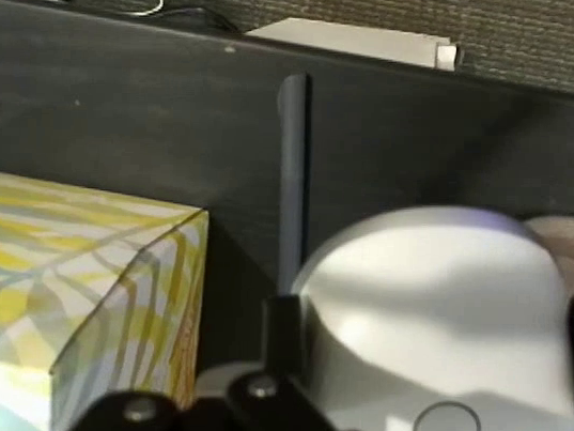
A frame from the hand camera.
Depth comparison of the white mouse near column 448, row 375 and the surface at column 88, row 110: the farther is the surface at column 88, row 110.
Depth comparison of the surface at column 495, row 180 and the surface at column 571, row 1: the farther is the surface at column 571, row 1.
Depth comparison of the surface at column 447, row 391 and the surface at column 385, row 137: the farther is the surface at column 385, row 137.
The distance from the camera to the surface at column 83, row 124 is 29 cm.
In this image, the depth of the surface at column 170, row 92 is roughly 28 cm.
